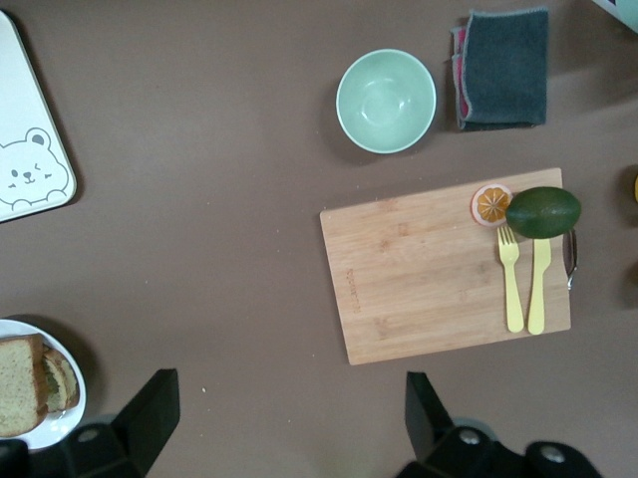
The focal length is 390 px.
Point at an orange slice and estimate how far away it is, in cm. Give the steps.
Location: (490, 201)
Opposite edges: (484, 225), (496, 183)
Size in pixels = √((496 − 484)² + (225 − 183)²) = 44 px
Physical size ≈ 5.9 cm
Depth = focal length × physical size ÷ size in pixels = 390 × 5.9 ÷ 44 = 52.3 cm
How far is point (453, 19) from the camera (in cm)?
49.0
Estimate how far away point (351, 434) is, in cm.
62.5
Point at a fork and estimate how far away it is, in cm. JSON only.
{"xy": [508, 248], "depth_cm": 52.9}
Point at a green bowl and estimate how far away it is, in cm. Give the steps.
Location: (386, 94)
Opposite edges: (385, 49), (385, 152)
Size in pixels = 152 − 49 = 103 px
Physical size ≈ 12.1 cm
Depth = focal length × physical size ÷ size in pixels = 390 × 12.1 ÷ 103 = 45.8 cm
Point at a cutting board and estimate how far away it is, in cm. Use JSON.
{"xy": [417, 269], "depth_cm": 54.9}
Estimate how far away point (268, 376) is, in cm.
61.0
